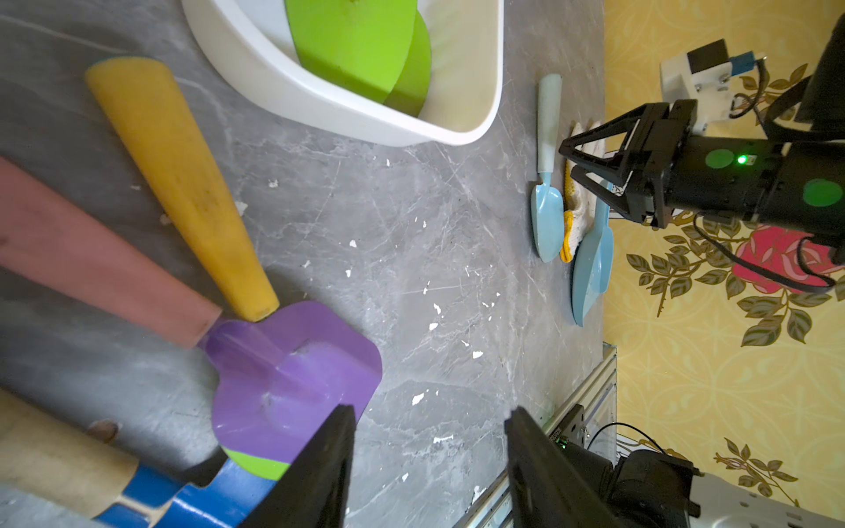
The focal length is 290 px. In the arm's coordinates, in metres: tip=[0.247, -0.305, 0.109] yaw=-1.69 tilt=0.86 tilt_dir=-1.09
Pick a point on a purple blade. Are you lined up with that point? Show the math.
Purple blade: pixel (295, 364)
Where the gripper would land, going straight down: (323, 361)
Error right in the picture ≈ -0.014 m
Error up in the picture ≈ 0.003 m
Picture right, in the arm's axes = (cos(yaw), sin(yaw)) = (cos(-1.69), sin(-1.69)) = (-0.119, -0.993)
Picture up, in the arm's axes = (-sin(yaw), cos(yaw)) = (0.993, -0.119)
Move = error right × picture right + error up × picture up = -0.014 × (-0.119, -0.993) + 0.003 × (0.993, -0.119) = (0.005, 0.014) m
Target = tip + move = (0.247, -0.305) + (0.005, 0.014) = (0.252, -0.291) m
Length of the move = √(0.005² + 0.014²) = 0.015 m
Lined up (within 0.02 m)? 0.015 < 0.02, so yes
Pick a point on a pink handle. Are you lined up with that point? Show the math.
Pink handle: pixel (168, 309)
Where the gripper would land, going straight down: (323, 361)
Error right in the picture ≈ -0.058 m
Error up in the picture ≈ 0.032 m
Picture right, in the arm's axes = (cos(yaw), sin(yaw)) = (cos(-1.69), sin(-1.69)) = (-0.119, -0.993)
Picture up, in the arm's axes = (-sin(yaw), cos(yaw)) = (0.993, -0.119)
Move = error right × picture right + error up × picture up = -0.058 × (-0.119, -0.993) + 0.032 × (0.993, -0.119) = (0.039, 0.054) m
Target = tip + move = (0.247, -0.305) + (0.039, 0.054) = (0.286, -0.251) m
Length of the move = √(0.039² + 0.054²) = 0.067 m
Lined up (within 0.02 m)? 0.067 ≥ 0.02, so no
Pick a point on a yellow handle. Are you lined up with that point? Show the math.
Yellow handle: pixel (133, 85)
Where the gripper would land, going straight down: (323, 361)
Error right in the picture ≈ -0.066 m
Error up in the picture ≈ 0.106 m
Picture right, in the arm's axes = (cos(yaw), sin(yaw)) = (cos(-1.69), sin(-1.69)) = (-0.119, -0.993)
Picture up, in the arm's axes = (-sin(yaw), cos(yaw)) = (0.993, -0.119)
Move = error right × picture right + error up × picture up = -0.066 × (-0.119, -0.993) + 0.106 × (0.993, -0.119) = (0.113, 0.053) m
Target = tip + move = (0.247, -0.305) + (0.113, 0.053) = (0.360, -0.252) m
Length of the move = √(0.113² + 0.053²) = 0.125 m
Lined up (within 0.02 m)? 0.125 ≥ 0.02, so no
